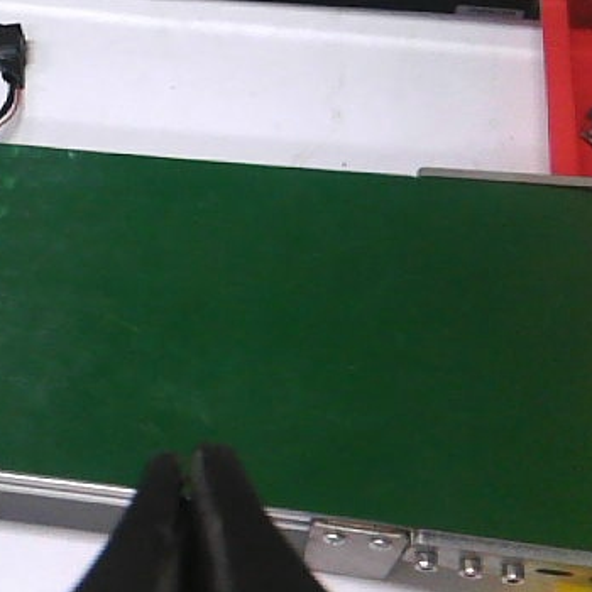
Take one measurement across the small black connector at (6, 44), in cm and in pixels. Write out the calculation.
True size ~ 3.4 cm
Opposite edges: (6, 24), (6, 80)
Size in the image = 80 - 24 = 56 px
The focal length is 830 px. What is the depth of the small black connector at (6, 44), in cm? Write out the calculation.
Depth = focal length * true size / size in the image = 830 * 3.4 / 56 = 50.4 cm
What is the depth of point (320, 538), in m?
0.297
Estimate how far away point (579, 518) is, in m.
0.280
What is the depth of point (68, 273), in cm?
33.8
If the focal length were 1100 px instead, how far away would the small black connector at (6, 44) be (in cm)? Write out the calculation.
Depth = focal length * true size / size in the image = 1100 * 3.4 / 56 = 66.8 cm
